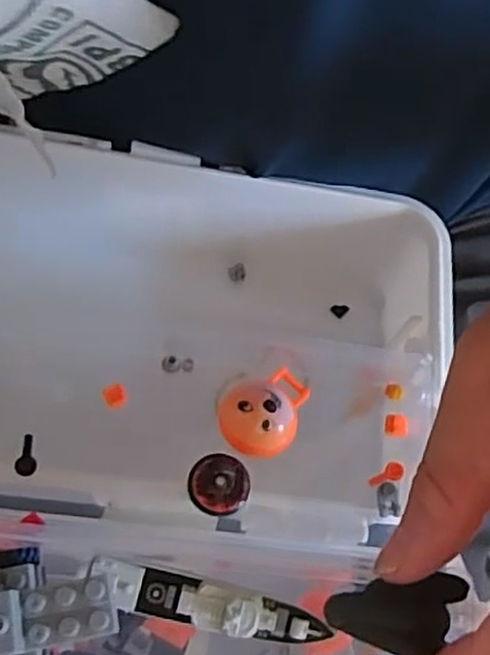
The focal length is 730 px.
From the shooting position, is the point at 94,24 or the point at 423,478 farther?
the point at 94,24

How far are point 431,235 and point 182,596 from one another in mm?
207

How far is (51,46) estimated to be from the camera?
0.884 feet

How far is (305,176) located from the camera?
333 millimetres

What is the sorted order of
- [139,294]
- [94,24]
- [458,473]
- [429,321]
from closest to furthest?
[458,473] → [94,24] → [429,321] → [139,294]

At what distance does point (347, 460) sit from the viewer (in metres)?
0.368

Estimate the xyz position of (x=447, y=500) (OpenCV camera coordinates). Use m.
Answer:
(0.055, 0.047, 0.195)

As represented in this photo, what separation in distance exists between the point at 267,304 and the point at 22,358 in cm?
12.9

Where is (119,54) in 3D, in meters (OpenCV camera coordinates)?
(-0.046, -0.100, 0.283)

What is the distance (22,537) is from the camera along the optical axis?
0.254 m

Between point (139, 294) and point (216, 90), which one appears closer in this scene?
point (216, 90)

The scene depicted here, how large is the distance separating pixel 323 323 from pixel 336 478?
0.085m

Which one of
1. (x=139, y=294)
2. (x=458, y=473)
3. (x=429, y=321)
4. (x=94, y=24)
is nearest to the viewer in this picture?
(x=458, y=473)

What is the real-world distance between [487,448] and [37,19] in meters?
0.195

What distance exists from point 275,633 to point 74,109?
8.92 inches

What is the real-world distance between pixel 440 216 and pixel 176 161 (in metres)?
0.127

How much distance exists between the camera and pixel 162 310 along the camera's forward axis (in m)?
0.389

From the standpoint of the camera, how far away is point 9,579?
0.206m

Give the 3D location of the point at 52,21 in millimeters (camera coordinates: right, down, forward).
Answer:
(-63, -100, 253)

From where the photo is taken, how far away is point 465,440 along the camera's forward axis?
7.60 inches

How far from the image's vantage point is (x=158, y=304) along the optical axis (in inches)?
15.29

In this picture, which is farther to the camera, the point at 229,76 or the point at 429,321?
the point at 429,321

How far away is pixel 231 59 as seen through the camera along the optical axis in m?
0.267
